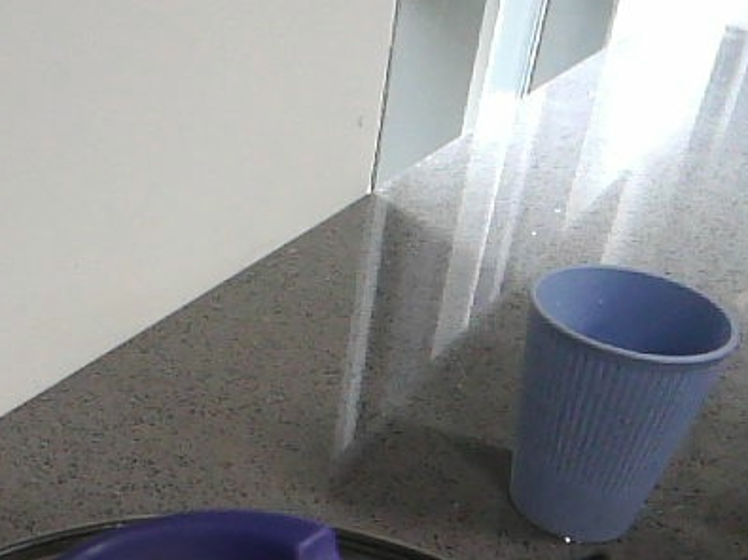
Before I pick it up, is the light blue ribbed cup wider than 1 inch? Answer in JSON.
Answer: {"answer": true}
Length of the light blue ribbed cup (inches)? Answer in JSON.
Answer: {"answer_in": 4.7}
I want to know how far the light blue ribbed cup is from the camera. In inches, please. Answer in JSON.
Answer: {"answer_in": 16.4}
